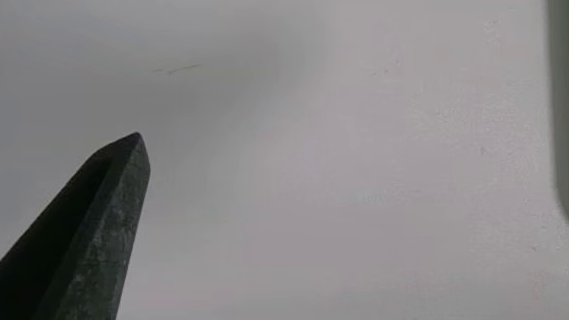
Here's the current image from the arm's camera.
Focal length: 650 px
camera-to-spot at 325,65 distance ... 9.7 inches.
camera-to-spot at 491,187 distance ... 9.7 inches.
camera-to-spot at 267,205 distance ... 9.8 inches.
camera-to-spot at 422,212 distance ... 9.7 inches.
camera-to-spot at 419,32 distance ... 9.6 inches.
